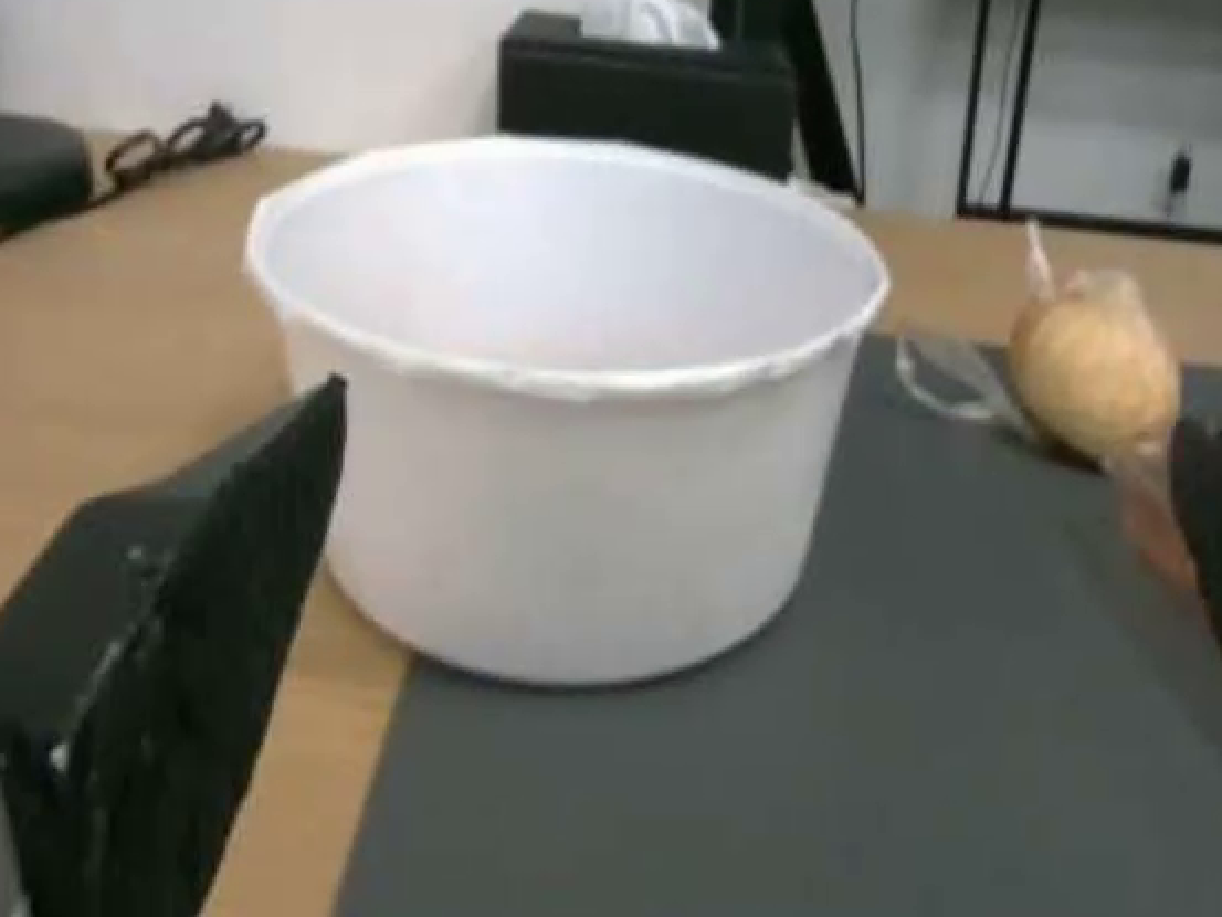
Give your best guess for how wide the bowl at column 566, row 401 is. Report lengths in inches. 7.0 inches
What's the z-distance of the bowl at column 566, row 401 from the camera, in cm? 29.4 centimetres
